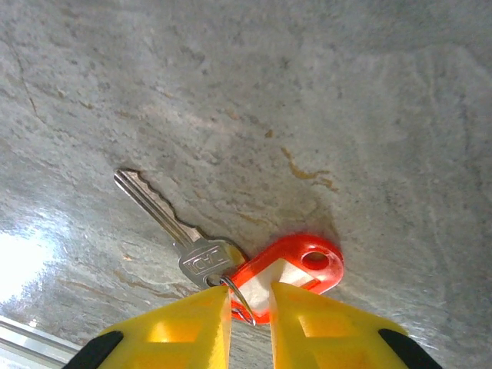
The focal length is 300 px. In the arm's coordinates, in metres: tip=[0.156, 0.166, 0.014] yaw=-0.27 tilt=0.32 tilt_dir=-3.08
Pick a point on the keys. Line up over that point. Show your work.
Keys: pixel (296, 265)
Where the gripper would land: (252, 292)
Error right in the picture ~ 0.013 m
Error up in the picture ~ 0.015 m
Picture right, in the arm's axes = (cos(yaw), sin(yaw)) = (cos(-0.27), sin(-0.27)) = (0.964, -0.267)
Picture up, in the arm's axes = (-sin(yaw), cos(yaw)) = (0.267, 0.964)
Move = error right * picture right + error up * picture up = 0.013 * (0.964, -0.267) + 0.015 * (0.267, 0.964) = (0.017, 0.011) m
Target = tip + move = (0.156, 0.166) + (0.017, 0.011) = (0.173, 0.177) m
Length of the move = sqrt(0.017**2 + 0.011**2) = 0.02025 m
Lined up already (within 0.02 m)? 0.02025 >= 0.02, so no
